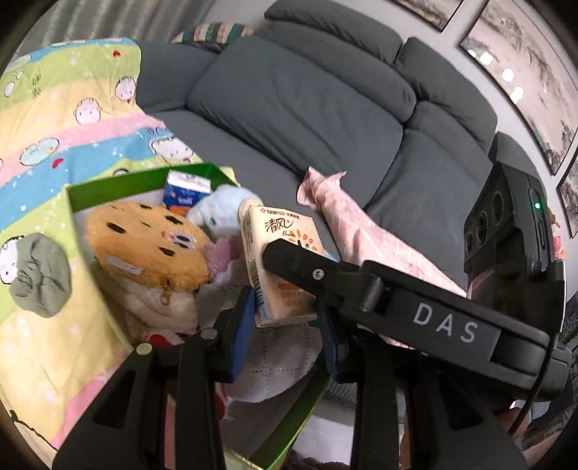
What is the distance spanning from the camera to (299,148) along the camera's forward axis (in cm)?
56.1

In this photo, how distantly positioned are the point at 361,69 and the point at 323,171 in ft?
1.410

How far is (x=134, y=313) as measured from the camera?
135 millimetres

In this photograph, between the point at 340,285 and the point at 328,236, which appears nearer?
the point at 340,285

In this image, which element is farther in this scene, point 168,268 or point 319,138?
point 319,138

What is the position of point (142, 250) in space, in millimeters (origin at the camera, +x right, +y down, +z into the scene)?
(-92, 8, 117)

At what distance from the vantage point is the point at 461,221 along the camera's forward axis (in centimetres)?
58.3

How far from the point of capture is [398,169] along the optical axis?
60.1cm

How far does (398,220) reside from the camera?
631 mm

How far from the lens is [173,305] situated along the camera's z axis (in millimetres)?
140

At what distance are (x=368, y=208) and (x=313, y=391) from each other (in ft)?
1.959

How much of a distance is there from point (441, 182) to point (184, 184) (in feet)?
2.329

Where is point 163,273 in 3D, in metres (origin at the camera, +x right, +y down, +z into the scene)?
(-0.080, 0.023, 0.123)

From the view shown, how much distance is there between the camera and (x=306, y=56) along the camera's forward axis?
0.571 m

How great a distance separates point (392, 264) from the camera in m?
0.494

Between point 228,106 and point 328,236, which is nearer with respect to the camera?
point 328,236

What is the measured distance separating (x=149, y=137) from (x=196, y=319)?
41.9 cm
